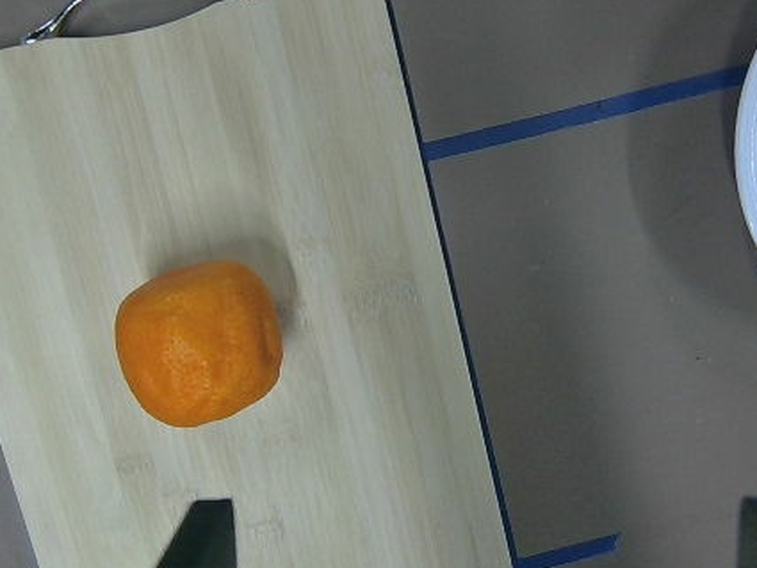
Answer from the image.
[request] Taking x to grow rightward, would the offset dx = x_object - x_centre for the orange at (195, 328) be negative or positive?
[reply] negative
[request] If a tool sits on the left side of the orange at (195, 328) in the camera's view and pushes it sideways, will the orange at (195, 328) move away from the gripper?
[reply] no
